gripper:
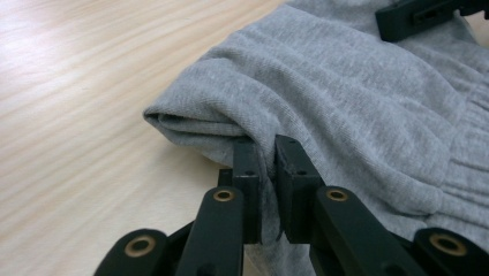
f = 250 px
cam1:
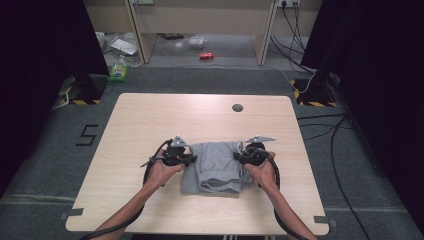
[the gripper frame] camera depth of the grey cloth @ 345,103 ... 13cm.
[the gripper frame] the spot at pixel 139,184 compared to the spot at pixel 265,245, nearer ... The spot at pixel 265,245.
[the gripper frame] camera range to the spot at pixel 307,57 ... 15cm.
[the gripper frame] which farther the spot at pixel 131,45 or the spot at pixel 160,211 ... The spot at pixel 131,45.
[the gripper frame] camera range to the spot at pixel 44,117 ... 14cm.
